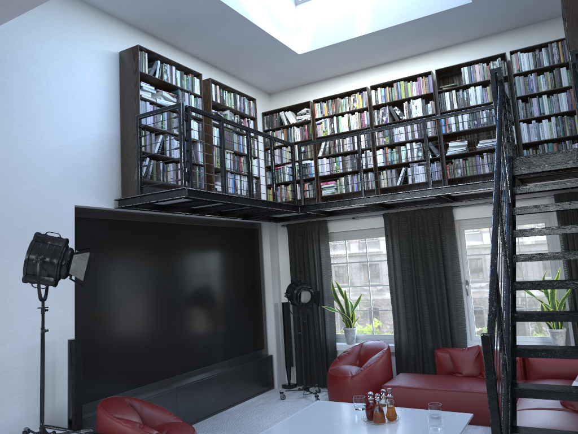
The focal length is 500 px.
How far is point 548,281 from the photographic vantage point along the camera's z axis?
10.2 ft

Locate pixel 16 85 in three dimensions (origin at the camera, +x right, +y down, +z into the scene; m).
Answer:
(-2.38, -0.97, 4.36)

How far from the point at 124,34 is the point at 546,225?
5.41m

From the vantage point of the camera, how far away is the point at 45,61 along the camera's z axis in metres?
4.64

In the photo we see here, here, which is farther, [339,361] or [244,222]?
[244,222]

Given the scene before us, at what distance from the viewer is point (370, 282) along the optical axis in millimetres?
7135

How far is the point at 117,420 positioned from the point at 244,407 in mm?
2747

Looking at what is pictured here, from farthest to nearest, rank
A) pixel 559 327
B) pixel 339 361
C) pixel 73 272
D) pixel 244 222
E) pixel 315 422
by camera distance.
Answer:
pixel 244 222, pixel 339 361, pixel 559 327, pixel 315 422, pixel 73 272

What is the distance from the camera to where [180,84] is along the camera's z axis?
588 centimetres

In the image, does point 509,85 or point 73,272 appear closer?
point 73,272

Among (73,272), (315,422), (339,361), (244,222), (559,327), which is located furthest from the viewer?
(244,222)

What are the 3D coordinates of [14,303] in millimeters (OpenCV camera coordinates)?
(-2258, 873, 4113)

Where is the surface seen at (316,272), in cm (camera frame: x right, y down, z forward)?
(40, 110, 732)

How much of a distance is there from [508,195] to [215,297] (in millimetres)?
4012

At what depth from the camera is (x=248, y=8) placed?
5.70 metres

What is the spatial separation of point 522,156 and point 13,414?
465 centimetres

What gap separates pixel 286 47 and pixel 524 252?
12.9 feet

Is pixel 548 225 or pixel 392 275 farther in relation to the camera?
pixel 392 275

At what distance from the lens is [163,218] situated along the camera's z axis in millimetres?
5873

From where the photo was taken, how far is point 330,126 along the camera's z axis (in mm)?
7229

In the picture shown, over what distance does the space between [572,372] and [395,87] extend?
3.96 metres

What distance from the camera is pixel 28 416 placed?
161 inches

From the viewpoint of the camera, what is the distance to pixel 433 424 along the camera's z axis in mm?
4357
